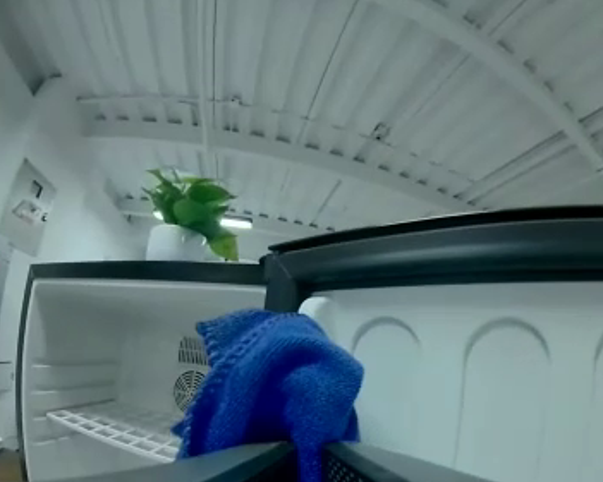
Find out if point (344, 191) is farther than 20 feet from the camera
no
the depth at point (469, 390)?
0.3 feet
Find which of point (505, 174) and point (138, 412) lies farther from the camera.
point (505, 174)
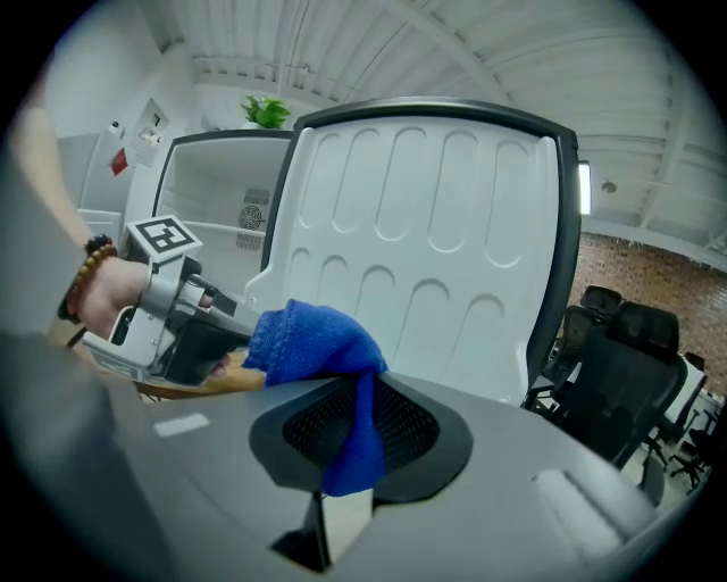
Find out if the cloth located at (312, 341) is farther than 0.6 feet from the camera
no
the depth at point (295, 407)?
0.2 feet
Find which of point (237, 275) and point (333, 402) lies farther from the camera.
point (237, 275)
